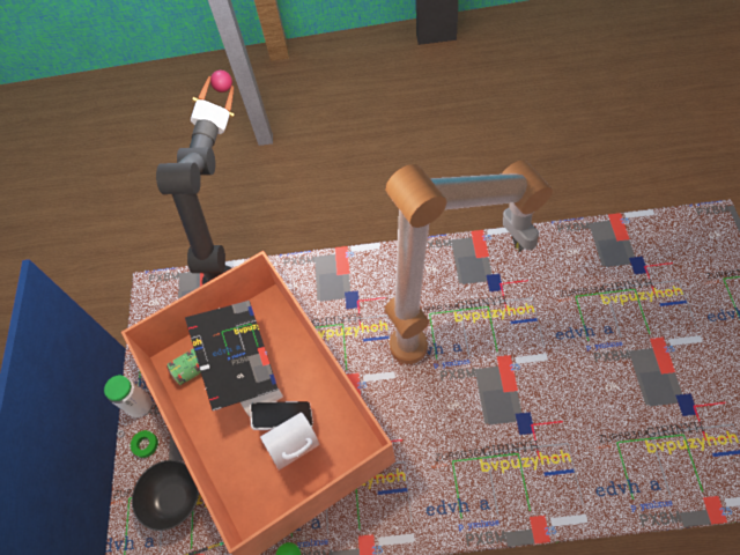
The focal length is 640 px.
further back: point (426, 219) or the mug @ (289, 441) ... the mug @ (289, 441)
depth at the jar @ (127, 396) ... 1.54 m
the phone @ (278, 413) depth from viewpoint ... 1.54 m
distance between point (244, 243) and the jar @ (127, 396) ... 1.38 m
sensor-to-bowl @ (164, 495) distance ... 1.54 m
